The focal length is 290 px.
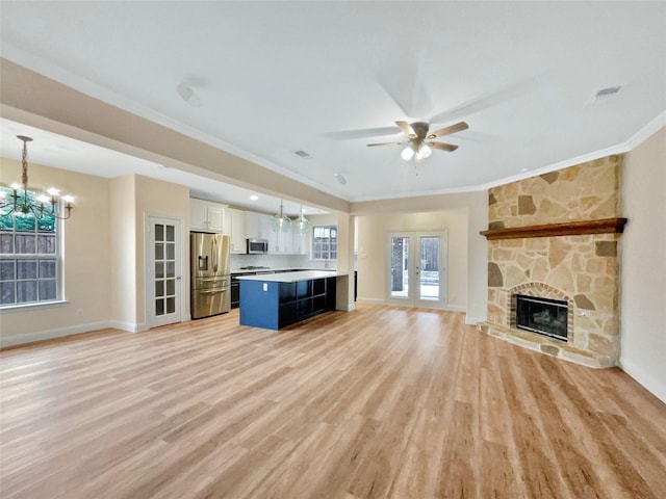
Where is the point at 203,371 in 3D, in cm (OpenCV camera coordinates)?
(-147, 138, 334)

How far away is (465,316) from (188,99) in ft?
19.9

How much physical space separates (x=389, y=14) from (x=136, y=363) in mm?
4249

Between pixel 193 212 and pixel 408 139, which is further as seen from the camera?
pixel 193 212

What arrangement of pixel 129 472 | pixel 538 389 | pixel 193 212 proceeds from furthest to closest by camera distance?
pixel 193 212 → pixel 538 389 → pixel 129 472

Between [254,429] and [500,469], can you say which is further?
[254,429]

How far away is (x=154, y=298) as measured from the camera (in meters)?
5.29

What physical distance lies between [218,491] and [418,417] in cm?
158

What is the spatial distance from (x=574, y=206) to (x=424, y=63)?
3526 millimetres

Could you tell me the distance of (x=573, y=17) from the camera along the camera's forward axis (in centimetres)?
153

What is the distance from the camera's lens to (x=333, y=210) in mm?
6309

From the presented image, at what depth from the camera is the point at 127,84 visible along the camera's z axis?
2158 millimetres

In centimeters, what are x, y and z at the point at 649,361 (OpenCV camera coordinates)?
(323, 114, 300)

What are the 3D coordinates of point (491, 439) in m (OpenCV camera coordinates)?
(1.17, 1.40, 2.17)

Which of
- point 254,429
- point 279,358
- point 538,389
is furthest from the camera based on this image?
point 279,358

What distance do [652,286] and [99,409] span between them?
5364mm

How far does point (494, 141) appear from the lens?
3266 millimetres

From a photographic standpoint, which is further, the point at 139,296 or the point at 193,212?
the point at 193,212

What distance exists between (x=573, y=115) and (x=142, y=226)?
19.8ft

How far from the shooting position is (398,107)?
2.46 metres

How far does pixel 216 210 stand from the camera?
22.1 feet

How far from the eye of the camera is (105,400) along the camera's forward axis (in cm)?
268

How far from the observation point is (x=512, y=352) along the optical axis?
408 cm
